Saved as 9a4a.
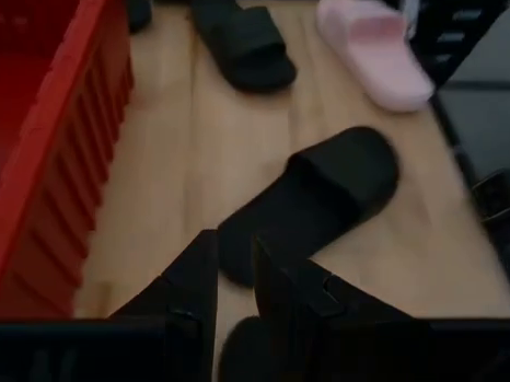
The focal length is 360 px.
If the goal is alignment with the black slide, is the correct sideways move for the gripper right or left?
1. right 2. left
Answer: 1
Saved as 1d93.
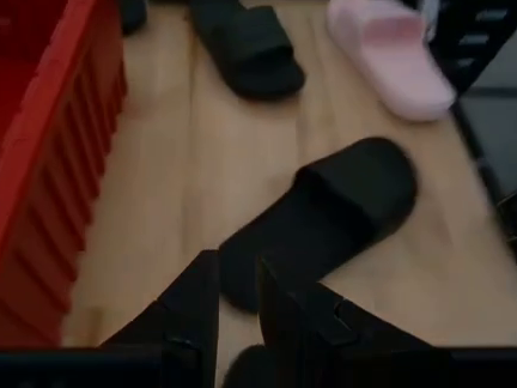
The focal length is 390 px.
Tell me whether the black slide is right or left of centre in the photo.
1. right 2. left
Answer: 1
